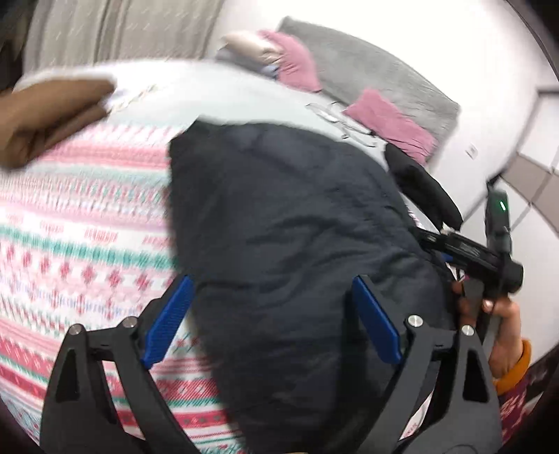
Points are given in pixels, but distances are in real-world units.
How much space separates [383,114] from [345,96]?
1.163ft

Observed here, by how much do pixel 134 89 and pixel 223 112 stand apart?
327 millimetres

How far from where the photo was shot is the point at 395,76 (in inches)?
42.30

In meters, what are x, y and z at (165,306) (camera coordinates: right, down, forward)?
(-0.046, 0.035, 0.079)

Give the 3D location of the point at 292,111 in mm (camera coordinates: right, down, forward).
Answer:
(85, -454, 777)

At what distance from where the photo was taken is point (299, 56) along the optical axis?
112.6cm

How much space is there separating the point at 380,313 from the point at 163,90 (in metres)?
0.75

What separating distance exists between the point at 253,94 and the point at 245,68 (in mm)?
687

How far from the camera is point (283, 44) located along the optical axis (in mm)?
1057

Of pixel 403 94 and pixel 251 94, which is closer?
pixel 251 94

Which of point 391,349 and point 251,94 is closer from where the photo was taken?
point 391,349

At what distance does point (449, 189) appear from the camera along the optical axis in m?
1.27

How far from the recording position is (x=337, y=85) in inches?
51.02

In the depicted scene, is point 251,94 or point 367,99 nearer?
point 251,94

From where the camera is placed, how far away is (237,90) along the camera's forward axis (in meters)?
0.73

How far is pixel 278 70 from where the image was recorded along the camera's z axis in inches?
45.26

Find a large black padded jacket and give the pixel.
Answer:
(289, 227)

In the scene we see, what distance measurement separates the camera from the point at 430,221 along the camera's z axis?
1.795 feet
